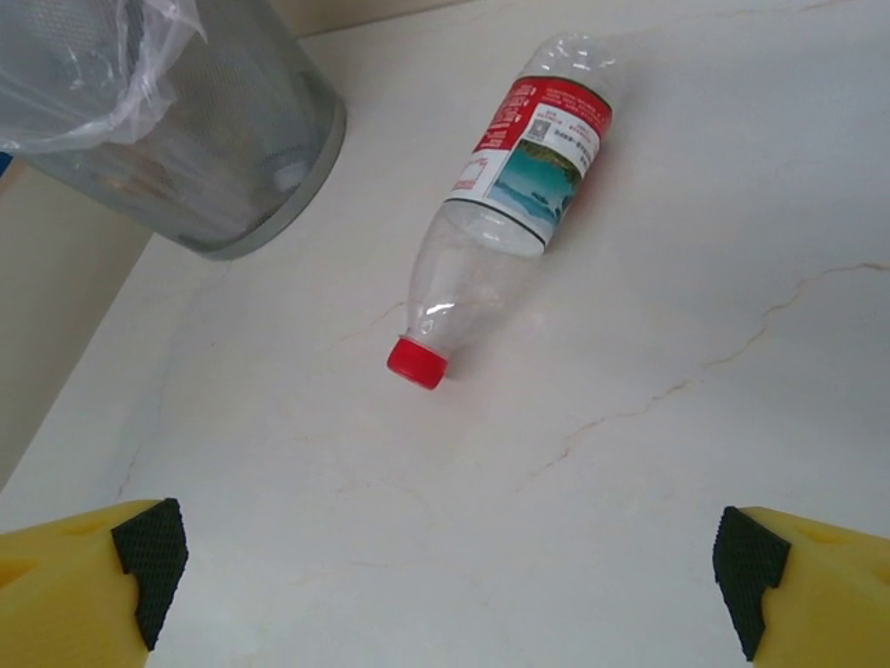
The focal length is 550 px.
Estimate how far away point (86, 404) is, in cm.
54.2
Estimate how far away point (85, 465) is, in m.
0.50
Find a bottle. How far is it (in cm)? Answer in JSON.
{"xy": [505, 208], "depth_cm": 29.4}
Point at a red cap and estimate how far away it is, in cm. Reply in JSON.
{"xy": [415, 362], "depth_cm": 29.6}
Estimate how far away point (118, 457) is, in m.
0.47
